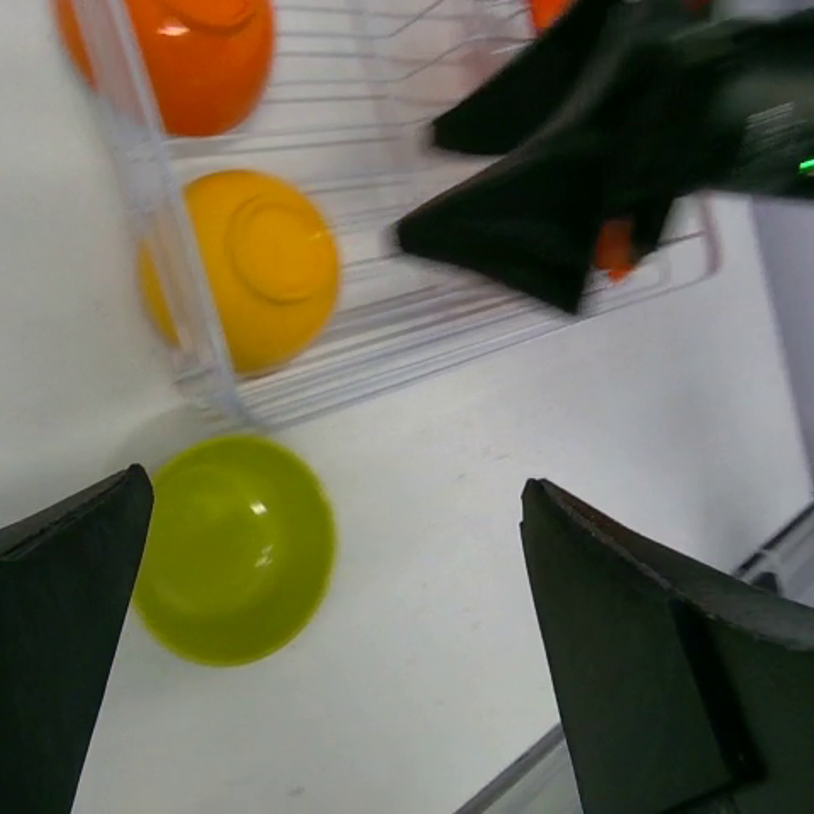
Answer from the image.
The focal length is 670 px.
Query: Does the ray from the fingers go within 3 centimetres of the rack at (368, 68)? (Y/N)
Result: N.
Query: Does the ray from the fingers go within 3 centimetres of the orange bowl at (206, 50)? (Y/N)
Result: N.
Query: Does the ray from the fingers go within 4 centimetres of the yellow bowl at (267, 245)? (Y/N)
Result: N.
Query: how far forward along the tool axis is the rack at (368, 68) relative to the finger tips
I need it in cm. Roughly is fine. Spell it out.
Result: Forty centimetres.
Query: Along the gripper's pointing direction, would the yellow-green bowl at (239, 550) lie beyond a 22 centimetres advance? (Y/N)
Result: N.
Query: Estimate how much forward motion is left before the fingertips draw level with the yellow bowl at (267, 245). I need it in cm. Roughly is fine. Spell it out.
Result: Nineteen centimetres.
